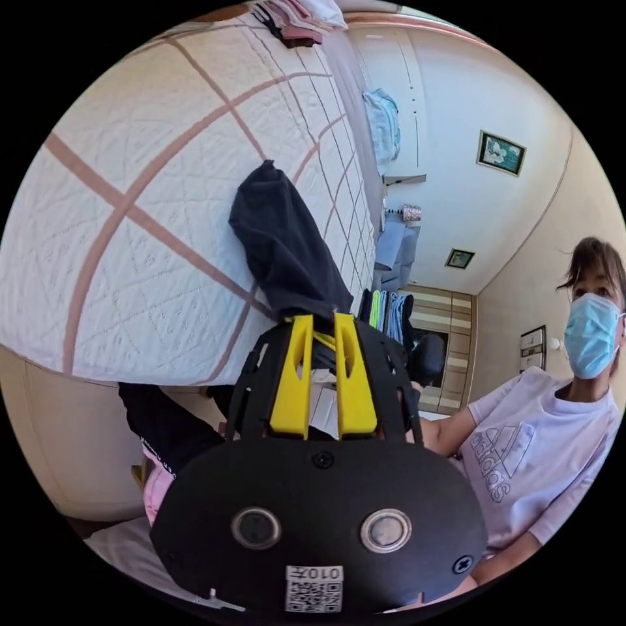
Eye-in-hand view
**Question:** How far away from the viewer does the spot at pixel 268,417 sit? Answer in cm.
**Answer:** 6.4 cm.

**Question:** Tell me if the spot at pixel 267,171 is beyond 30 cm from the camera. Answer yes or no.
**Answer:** No.

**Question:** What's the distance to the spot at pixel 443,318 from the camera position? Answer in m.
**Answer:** 3.076 m.

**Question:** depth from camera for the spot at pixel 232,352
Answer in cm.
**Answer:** 20.1 cm.

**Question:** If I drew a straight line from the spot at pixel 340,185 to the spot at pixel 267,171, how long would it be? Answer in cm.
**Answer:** 34.7 cm.

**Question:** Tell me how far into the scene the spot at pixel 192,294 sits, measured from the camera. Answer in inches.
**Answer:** 5.5 in.

